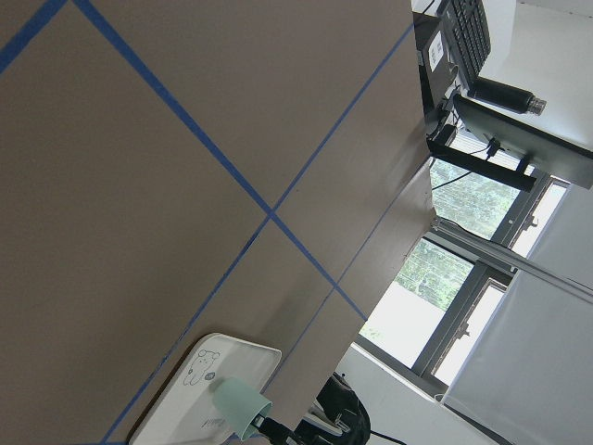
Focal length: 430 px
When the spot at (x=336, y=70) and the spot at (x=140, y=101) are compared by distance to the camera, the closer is the spot at (x=140, y=101).
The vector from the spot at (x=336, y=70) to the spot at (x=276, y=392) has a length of 748 millimeters.
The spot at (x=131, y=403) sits 599 millimeters from the camera.
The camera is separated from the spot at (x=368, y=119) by 741 millimeters.
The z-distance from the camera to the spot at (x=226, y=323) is 698 millimeters.
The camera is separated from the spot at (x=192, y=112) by 446 millimeters.
